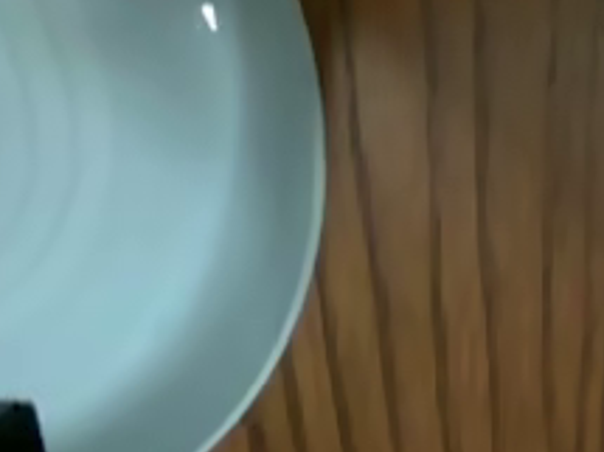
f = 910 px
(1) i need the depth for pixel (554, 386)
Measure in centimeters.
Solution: approximately 18.1 cm
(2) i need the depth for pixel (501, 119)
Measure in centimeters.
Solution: approximately 14.9 cm
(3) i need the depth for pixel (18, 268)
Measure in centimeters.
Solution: approximately 16.9 cm
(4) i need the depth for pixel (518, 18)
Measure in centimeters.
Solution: approximately 13.9 cm
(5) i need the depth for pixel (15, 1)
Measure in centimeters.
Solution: approximately 14.1 cm
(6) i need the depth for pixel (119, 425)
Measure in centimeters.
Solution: approximately 18.3 cm
